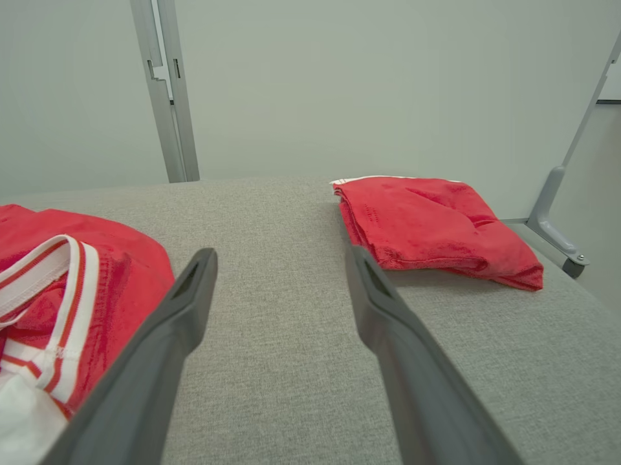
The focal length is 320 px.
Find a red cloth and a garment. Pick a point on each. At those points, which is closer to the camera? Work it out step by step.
Red cloth: at (423, 223), depth ≈ 26.4 cm
Garment: at (12, 289), depth ≈ 18.3 cm
Comparison: 18.3 < 26.4
Closer to the camera: garment
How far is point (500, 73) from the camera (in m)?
0.701
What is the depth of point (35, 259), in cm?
18.9
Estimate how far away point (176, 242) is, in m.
0.316
